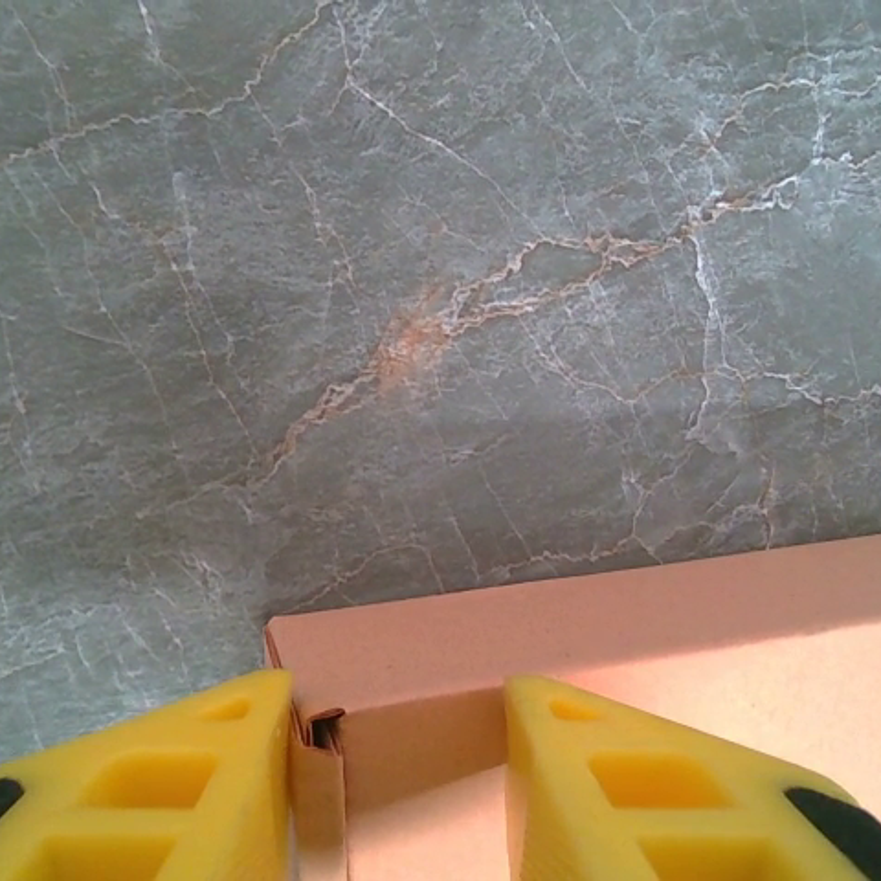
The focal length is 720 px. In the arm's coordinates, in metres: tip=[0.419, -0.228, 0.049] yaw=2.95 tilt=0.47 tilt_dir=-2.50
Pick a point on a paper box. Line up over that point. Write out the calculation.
Paper box: at (832, 656)
Going straight down, the gripper lands at: (398, 709)
Offset right in the picture: about 0.066 m
Offset up in the picture: about 0.000 m
Picture right, in the arm's axes = (cos(yaw), sin(yaw)) = (cos(2.95), sin(2.95)) = (-0.982, 0.190)
Picture up, in the arm's axes = (-sin(yaw), cos(yaw)) = (-0.190, -0.982)
Move = offset right * picture right + offset up * picture up = 0.066 * (-0.982, 0.190) + 0.000 * (-0.190, -0.982) = (-0.065, 0.013) m
Target = tip + move = (0.419, -0.228) + (-0.065, 0.013) = (0.354, -0.215) m
Distance to move = sqrt((-0.065)^2 + 0.013^2) = 0.066 m
Lined up before the move (within 0.02 m)? 0.066 >= 0.02, so no
